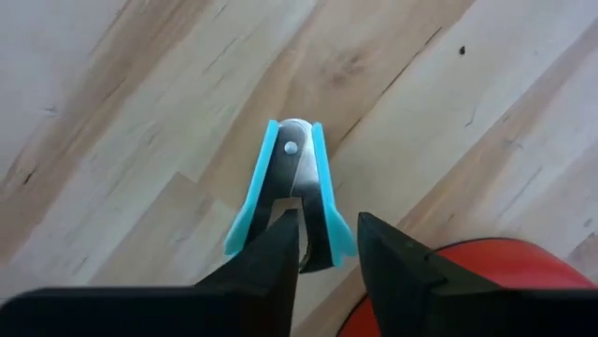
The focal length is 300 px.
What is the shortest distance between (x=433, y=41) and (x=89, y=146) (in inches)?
5.04

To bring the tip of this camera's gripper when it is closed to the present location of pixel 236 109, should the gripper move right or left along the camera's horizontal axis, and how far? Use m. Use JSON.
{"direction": "left", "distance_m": 0.033}

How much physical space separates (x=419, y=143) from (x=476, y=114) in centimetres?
2.8

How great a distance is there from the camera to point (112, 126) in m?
0.101

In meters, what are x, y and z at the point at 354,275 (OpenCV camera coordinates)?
(0.024, 0.048, 0.139)

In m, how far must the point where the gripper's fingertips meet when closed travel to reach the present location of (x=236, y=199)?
0.037

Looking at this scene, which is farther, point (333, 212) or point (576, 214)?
point (576, 214)

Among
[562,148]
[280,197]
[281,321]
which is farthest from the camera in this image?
[562,148]

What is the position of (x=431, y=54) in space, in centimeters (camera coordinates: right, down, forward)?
(4.9, -4.4, 11.4)

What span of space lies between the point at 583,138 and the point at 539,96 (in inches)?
1.41

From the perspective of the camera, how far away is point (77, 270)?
113mm

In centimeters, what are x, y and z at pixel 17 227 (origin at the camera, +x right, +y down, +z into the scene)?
(-9.9, 2.0, 10.4)

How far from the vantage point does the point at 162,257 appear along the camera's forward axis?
4.66 inches

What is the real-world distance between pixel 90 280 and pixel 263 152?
3.37 inches

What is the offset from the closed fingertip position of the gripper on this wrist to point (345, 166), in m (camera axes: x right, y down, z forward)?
(0.007, -0.021, 0.012)

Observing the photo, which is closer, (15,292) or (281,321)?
(281,321)

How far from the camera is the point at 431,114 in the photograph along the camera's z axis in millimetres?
122

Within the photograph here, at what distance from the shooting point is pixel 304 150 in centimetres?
10.2

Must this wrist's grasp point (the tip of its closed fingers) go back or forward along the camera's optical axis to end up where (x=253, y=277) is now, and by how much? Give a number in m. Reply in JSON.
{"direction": "back", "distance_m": 0.048}

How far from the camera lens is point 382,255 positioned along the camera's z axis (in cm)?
8.1

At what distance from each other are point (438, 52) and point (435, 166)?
1.81 inches

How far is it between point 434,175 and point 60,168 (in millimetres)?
143

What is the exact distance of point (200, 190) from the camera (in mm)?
113

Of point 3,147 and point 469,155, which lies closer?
point 3,147

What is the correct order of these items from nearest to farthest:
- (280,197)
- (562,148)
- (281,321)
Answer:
(281,321) → (280,197) → (562,148)

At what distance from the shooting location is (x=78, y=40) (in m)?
0.091

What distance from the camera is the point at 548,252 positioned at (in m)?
0.157
